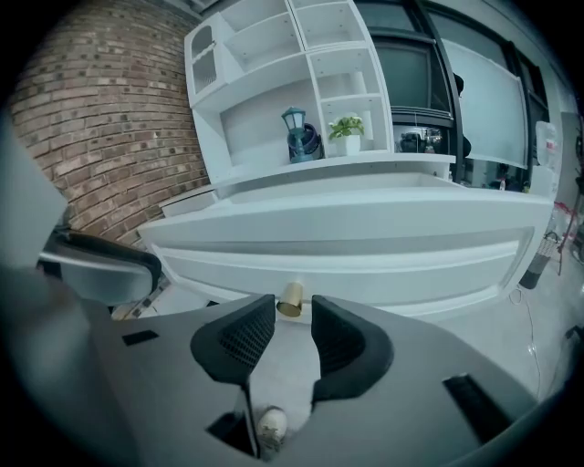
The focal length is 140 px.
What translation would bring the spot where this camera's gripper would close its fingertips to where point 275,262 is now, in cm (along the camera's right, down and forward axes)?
(-0.9, -2.3, 1.7)

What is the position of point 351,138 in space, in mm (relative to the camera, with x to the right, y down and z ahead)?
(193, -296, 384)

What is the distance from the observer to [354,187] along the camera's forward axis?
31.6 centimetres

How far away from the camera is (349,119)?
0.36 metres

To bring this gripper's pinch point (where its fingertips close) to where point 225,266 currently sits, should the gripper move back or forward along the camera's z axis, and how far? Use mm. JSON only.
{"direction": "forward", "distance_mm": 31}

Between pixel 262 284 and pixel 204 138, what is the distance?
39.40 inches

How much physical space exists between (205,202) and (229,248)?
346mm

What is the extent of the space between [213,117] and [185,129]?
0.21 metres

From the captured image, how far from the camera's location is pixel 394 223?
0.09 meters

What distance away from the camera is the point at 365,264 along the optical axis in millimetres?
104

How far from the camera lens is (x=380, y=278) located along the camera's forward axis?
10.1cm

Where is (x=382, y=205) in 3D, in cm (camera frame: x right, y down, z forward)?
(6.6, -1.7, 9.0)

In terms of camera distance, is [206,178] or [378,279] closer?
[378,279]

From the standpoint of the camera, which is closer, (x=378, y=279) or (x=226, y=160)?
(x=378, y=279)

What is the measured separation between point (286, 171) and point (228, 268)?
0.23 meters

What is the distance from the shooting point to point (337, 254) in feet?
0.36

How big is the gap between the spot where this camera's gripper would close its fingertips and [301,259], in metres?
0.03

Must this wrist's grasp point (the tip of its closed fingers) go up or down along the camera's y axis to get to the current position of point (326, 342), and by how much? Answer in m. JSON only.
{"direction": "down", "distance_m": 0.024}

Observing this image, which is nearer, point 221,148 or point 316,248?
point 316,248

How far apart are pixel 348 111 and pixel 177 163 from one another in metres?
1.03

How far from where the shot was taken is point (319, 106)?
46.4 centimetres

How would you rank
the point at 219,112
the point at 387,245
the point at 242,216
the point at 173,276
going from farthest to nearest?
the point at 219,112, the point at 173,276, the point at 242,216, the point at 387,245

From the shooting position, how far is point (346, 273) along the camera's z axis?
106mm

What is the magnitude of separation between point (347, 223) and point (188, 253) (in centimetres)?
19.3

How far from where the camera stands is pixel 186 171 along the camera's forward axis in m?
0.73

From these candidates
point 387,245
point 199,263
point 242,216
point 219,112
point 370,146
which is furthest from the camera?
point 219,112

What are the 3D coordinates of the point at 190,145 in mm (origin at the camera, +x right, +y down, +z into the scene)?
(-695, -566, 726)
